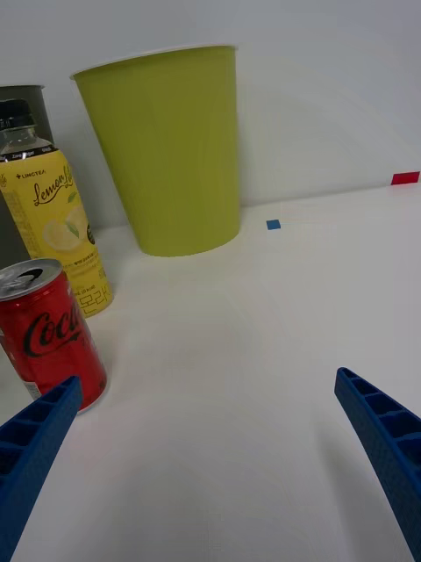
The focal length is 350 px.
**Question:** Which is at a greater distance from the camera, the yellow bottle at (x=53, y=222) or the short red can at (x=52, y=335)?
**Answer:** The yellow bottle.

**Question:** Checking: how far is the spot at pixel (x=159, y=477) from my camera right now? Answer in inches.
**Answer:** 7.7 inches.

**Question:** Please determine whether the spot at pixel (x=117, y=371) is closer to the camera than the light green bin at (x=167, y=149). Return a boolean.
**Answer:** True

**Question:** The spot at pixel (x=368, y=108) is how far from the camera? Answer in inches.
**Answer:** 20.9 inches.

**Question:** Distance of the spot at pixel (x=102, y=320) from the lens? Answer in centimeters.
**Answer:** 35.2 centimeters.

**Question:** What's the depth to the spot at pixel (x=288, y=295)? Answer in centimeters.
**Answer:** 34.0 centimeters.

